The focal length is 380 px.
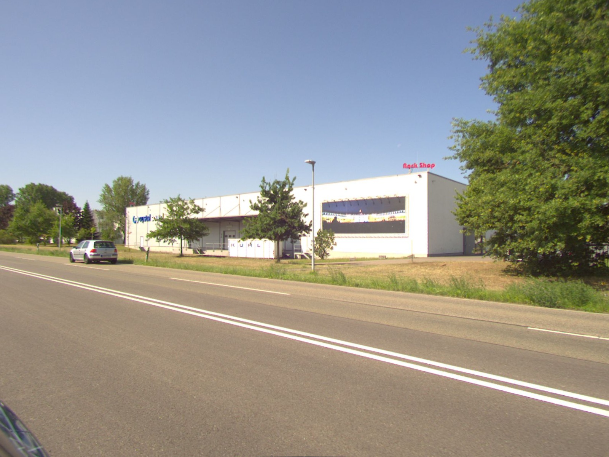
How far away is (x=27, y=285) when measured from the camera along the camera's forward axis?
1160 cm

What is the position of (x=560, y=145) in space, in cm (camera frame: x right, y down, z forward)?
(916, -290, 1358)

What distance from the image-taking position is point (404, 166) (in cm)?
4056

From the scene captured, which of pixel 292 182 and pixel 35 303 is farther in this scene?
pixel 292 182

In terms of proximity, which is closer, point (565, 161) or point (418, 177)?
point (565, 161)

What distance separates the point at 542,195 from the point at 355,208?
1259 inches

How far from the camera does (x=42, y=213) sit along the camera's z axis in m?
71.8

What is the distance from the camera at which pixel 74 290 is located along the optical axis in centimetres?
1054

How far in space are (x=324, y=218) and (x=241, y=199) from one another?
668 inches

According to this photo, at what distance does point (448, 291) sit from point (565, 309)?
2772 mm

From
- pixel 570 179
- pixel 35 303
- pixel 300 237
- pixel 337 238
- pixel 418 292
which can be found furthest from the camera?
pixel 337 238

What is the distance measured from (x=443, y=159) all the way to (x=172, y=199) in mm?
28451

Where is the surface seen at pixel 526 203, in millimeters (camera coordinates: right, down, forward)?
(7361, -822, 12586)

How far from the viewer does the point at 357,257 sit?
43.9 metres

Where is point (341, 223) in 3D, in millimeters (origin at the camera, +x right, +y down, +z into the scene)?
(4507, -612, 45574)

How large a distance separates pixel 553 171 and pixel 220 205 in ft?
177

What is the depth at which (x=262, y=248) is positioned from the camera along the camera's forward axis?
1891 inches

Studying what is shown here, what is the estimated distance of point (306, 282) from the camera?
46.2 feet

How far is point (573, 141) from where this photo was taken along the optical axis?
13.2 meters

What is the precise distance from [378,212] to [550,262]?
24.1 m

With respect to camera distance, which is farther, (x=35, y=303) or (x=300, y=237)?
(x=300, y=237)

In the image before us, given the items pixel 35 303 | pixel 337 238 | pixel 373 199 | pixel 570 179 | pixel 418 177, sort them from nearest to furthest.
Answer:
1. pixel 35 303
2. pixel 570 179
3. pixel 418 177
4. pixel 373 199
5. pixel 337 238

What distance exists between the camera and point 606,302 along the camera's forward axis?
28.2 feet
